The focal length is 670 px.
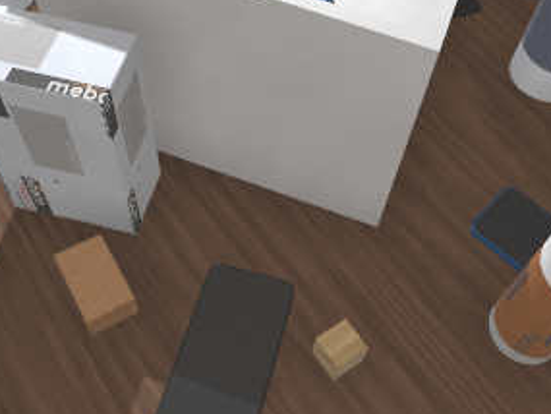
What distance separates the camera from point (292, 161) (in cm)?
56.2

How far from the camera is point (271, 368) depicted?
51.7 centimetres

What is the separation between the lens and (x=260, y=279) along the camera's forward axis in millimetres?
555

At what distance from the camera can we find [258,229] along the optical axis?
0.589 metres

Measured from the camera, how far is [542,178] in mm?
632

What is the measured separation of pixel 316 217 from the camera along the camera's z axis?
1.960ft

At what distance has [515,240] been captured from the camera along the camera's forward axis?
1.919ft

